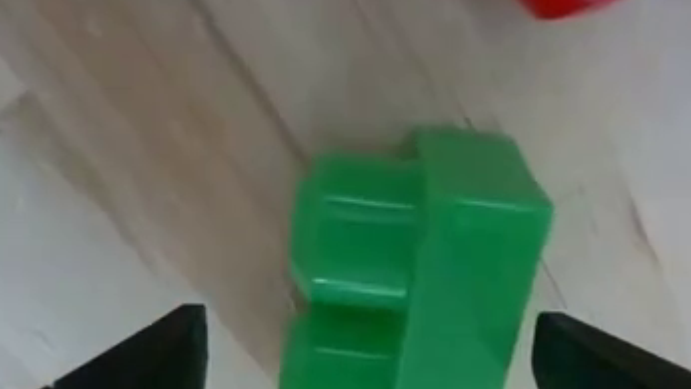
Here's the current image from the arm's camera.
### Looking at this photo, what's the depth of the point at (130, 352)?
Depth: 8.3 centimetres.

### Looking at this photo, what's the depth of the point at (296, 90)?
Depth: 11.9 centimetres.

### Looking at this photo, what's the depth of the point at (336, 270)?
Depth: 10.6 centimetres.

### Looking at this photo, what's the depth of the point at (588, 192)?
Depth: 13.4 centimetres.

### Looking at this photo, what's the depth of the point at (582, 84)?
Depth: 12.4 centimetres.

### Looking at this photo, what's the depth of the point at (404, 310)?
Depth: 10.6 centimetres.

